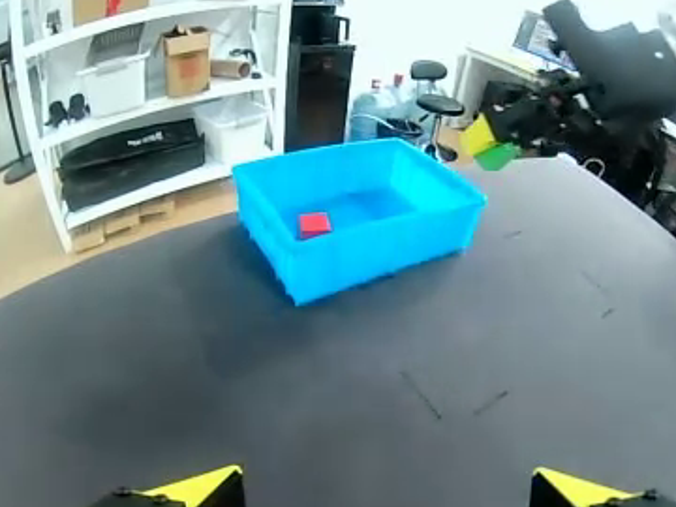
Input: Please report the distance between the lens and pixel x=308, y=389. Give it in m. Digits only.
Output: 0.288
Input: Pixel x=498, y=89 or pixel x=430, y=312: which one is farther away from the camera?
Output: pixel x=498, y=89
Input: Is pixel x=338, y=363 or pixel x=301, y=59 the nearer one?
Output: pixel x=338, y=363
Input: Which one is closer up, pixel x=199, y=102 or pixel x=410, y=179?
Output: pixel x=410, y=179
